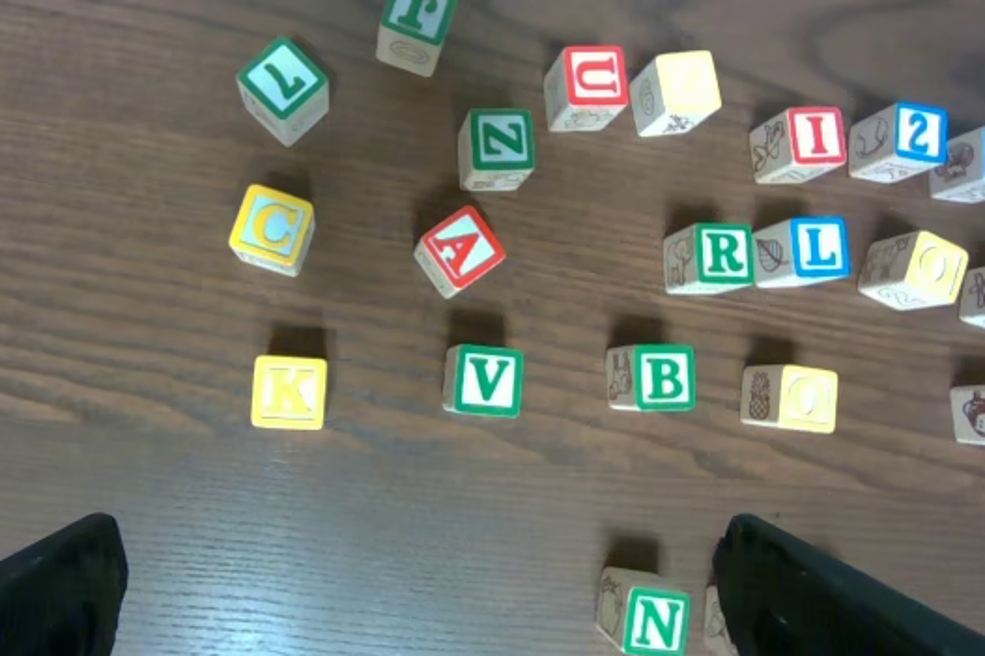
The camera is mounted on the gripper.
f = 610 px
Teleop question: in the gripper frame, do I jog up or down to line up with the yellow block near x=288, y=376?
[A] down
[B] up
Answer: A
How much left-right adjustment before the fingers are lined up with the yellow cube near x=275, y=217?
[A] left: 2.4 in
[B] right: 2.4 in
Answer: A
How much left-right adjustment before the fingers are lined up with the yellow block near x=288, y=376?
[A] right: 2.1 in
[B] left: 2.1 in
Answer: B
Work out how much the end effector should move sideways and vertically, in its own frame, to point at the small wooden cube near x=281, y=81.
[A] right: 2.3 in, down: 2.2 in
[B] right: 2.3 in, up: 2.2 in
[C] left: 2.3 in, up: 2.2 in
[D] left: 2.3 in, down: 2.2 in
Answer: C
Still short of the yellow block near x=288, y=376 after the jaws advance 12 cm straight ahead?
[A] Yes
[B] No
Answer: A
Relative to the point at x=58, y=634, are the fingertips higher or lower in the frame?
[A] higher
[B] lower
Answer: A
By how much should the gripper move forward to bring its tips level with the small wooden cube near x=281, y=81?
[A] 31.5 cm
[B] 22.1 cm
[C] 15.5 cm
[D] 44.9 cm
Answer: B
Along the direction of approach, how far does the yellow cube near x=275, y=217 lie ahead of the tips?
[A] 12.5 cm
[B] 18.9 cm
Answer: B
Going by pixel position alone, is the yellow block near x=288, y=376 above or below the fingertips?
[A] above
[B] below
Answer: A
